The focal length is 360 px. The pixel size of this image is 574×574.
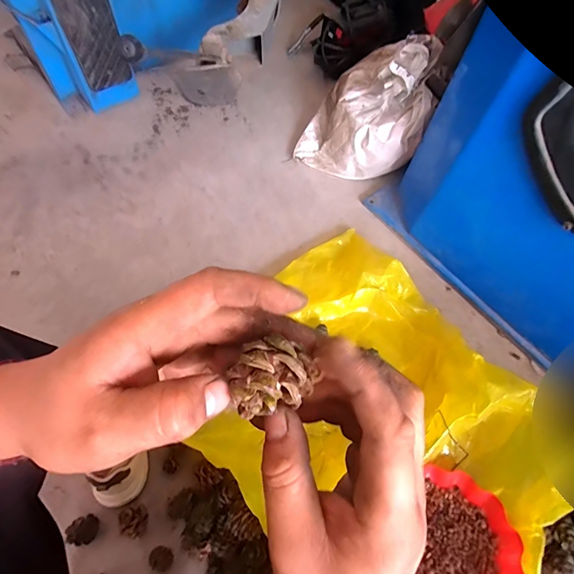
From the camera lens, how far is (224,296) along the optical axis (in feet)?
0.56

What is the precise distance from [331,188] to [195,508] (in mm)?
828

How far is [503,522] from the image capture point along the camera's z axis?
0.65 meters

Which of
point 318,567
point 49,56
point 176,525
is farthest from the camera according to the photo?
point 49,56

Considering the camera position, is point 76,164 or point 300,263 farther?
point 76,164

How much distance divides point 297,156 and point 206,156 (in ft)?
0.92

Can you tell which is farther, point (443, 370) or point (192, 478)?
point (443, 370)

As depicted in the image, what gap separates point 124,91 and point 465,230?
1.05 metres

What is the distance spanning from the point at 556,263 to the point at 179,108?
3.603ft

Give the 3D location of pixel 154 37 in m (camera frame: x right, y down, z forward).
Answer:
(-0.417, -0.787, 1.143)

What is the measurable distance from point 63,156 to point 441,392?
1.17 meters

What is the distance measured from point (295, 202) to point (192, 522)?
76.9 cm

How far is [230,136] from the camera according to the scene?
44.65 inches

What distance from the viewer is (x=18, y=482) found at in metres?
0.35

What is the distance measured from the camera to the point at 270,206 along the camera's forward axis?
1.00 meters

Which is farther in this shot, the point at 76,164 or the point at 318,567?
the point at 76,164

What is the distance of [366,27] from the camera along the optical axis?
117.5cm

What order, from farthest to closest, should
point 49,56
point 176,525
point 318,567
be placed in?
1. point 49,56
2. point 176,525
3. point 318,567

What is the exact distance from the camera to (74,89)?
108.1 centimetres

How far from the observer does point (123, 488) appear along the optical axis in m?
0.63

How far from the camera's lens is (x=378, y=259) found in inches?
34.85

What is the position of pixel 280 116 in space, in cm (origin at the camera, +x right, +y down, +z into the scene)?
(-2.0, -55.5, 118.3)

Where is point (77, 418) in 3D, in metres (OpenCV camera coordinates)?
(-0.087, 0.055, 0.151)
